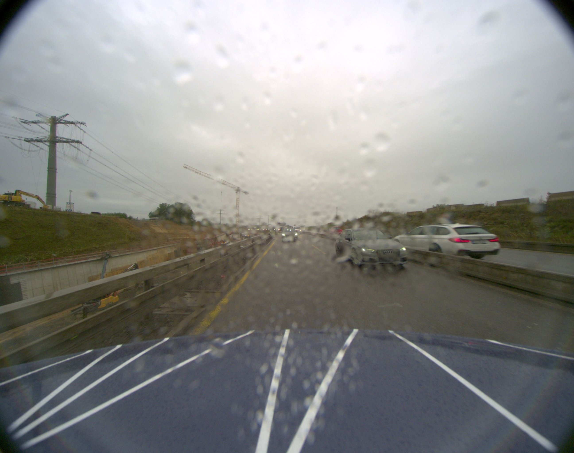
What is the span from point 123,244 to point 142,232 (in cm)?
1376

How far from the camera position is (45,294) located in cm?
3126

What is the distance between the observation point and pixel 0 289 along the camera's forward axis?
1044 inches

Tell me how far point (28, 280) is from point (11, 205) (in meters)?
29.4

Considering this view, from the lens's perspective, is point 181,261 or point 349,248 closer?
point 349,248

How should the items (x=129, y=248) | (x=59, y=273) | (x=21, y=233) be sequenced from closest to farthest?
(x=59, y=273)
(x=21, y=233)
(x=129, y=248)

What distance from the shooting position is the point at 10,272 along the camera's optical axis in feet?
90.6

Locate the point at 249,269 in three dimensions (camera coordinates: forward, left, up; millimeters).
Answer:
(8179, 1577, -1653)

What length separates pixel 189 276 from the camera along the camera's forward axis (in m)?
6.92

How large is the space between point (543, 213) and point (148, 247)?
75.8 m

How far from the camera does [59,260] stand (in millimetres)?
36150

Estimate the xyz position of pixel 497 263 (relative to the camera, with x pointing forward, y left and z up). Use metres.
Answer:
(6.01, -6.26, -1.02)

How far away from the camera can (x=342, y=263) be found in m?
9.02

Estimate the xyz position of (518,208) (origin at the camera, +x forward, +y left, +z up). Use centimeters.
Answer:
(1979, -2263, 196)

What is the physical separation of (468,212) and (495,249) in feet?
75.7

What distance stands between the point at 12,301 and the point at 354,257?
149 ft

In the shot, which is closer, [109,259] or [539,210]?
[539,210]

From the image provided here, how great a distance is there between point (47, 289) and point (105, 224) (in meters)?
28.3

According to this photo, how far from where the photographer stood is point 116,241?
5084 cm

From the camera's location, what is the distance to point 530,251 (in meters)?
5.73

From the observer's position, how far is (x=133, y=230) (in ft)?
204

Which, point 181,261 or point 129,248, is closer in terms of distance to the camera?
point 129,248

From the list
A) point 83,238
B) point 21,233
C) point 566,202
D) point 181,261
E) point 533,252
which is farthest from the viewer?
point 181,261
